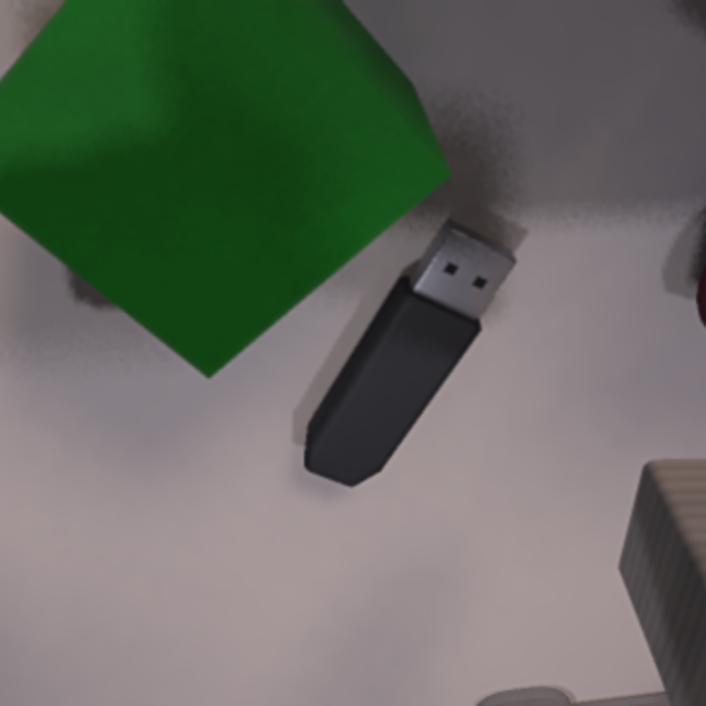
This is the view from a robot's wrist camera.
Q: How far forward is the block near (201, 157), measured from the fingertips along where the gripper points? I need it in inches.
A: 0.3 in.
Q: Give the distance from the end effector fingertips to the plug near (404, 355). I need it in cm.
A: 4.1 cm.
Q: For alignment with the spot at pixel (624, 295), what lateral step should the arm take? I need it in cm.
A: Right by 5.5 cm.
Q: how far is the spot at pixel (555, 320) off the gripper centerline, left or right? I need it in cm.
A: Right by 4.4 cm.
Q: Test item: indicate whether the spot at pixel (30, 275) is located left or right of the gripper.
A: Left.
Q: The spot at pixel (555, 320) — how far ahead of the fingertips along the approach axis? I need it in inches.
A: 1.8 in.
